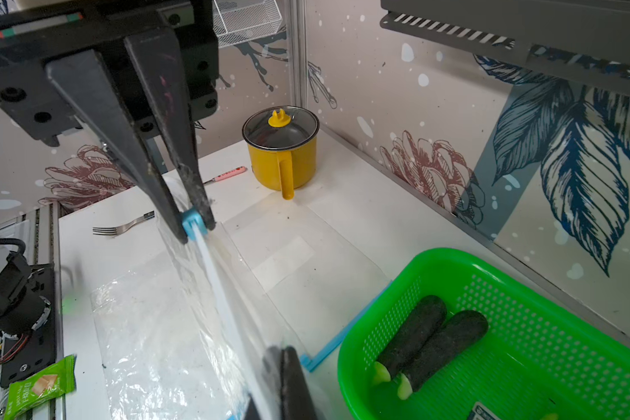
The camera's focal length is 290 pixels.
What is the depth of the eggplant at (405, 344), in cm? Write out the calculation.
Real span ≈ 15.2 cm
Edge pixels: (373, 385), (441, 299)
Span in the image = √((441 - 373)² + (385 - 299)²) = 110 px
Depth = focal length · real span / span in the image = 290 · 15.2 / 110 = 40.1 cm
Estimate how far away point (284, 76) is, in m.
0.881
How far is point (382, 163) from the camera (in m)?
0.740
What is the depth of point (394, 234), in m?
0.565
